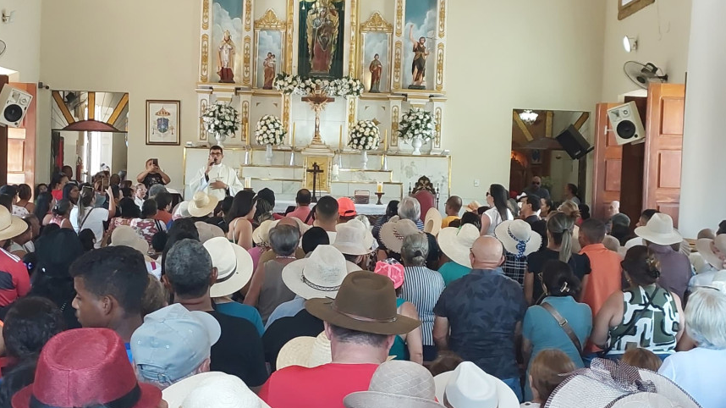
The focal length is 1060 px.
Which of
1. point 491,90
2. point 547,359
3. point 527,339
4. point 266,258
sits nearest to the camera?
point 547,359

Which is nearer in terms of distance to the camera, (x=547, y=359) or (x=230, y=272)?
(x=547, y=359)

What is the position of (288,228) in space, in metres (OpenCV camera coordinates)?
(-0.40, 0.14, 5.69)

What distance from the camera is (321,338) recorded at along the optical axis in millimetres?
3830

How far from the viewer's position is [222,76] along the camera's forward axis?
16.2 metres

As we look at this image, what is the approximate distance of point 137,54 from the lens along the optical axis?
53.6 ft

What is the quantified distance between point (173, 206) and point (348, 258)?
426 centimetres

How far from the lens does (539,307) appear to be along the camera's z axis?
4.80 metres

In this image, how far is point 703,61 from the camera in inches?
392

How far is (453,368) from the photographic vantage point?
4017 millimetres

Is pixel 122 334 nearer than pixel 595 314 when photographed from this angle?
Yes

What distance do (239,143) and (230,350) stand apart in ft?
40.0

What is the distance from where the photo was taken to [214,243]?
16.5ft

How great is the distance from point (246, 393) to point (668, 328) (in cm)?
285

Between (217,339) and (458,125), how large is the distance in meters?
13.0

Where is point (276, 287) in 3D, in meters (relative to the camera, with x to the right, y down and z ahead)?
(-0.45, 0.43, 5.42)

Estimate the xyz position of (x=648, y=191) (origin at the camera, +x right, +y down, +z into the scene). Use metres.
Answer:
(3.32, -0.14, 12.38)

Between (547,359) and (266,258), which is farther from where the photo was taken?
(266,258)

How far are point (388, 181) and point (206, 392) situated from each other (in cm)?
1373

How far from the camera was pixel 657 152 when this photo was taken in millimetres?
12406

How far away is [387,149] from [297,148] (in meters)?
1.36

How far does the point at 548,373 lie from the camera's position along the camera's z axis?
139 inches

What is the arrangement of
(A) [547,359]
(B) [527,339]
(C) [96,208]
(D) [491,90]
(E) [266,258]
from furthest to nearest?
(D) [491,90], (C) [96,208], (E) [266,258], (B) [527,339], (A) [547,359]
